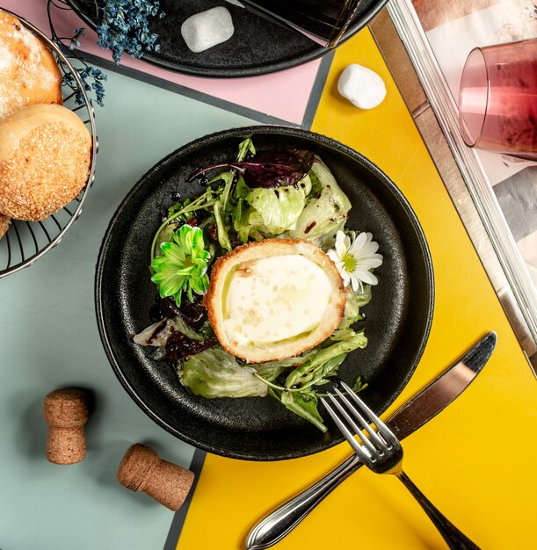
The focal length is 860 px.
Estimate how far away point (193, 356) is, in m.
0.555
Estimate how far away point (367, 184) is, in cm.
55.8
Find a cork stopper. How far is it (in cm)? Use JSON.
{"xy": [66, 425], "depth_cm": 55.9}
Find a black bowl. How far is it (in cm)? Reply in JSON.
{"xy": [264, 414], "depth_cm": 57.5}
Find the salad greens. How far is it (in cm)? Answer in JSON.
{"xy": [224, 229], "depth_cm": 54.2}
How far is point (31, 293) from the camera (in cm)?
58.2
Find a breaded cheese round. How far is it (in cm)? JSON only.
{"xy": [274, 299], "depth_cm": 53.6}
